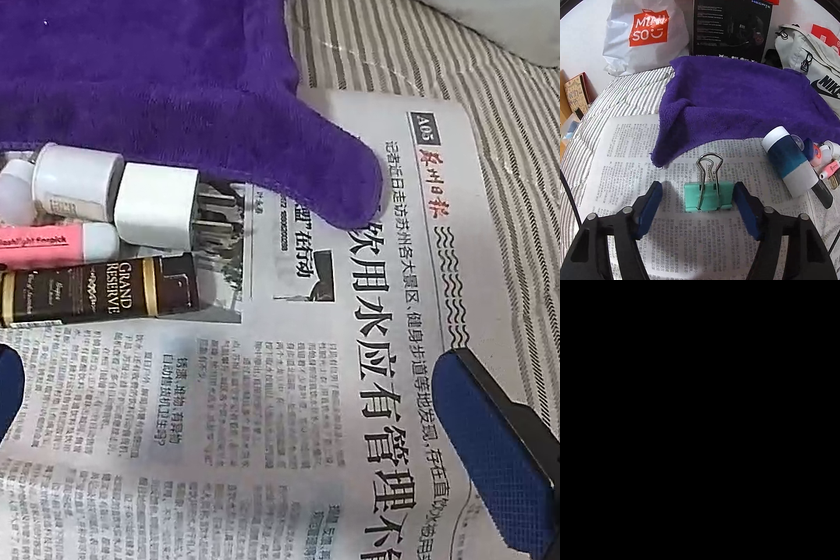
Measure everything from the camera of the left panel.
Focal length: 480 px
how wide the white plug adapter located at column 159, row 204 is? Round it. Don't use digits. three centimetres
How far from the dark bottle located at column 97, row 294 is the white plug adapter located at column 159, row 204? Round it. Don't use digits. four centimetres
